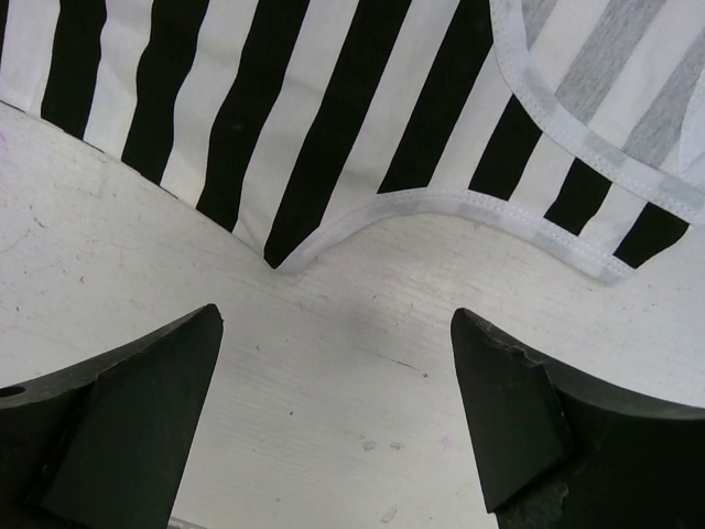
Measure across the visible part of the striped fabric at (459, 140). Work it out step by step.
Physical size ≈ 27.2 cm
Edges: (83, 140), (683, 140)
Apparent size = 683 − 83 = 600 px
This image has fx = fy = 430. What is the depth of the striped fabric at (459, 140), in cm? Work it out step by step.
Depth = focal length × physical size ÷ apparent size = 430 × 27.2 ÷ 600 = 19.5 cm
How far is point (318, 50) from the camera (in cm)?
18.2
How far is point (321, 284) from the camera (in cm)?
21.6
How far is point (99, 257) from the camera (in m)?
0.21
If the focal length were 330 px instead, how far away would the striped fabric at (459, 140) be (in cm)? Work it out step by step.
Depth = focal length × physical size ÷ apparent size = 330 × 27.2 ÷ 600 = 15.0 cm
